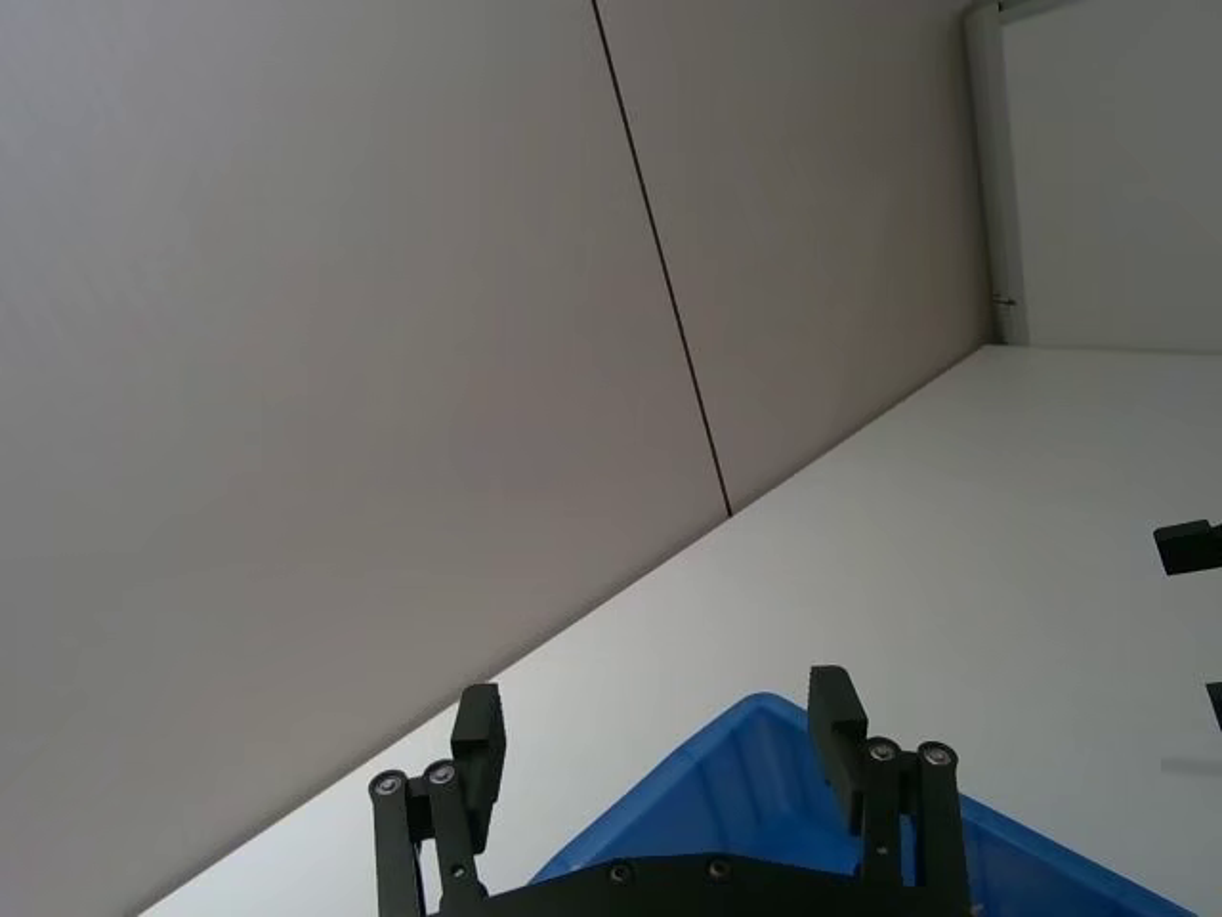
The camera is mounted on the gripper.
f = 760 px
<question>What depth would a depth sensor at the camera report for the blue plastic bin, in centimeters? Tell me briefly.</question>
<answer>Estimated at 36.7 centimetres.</answer>
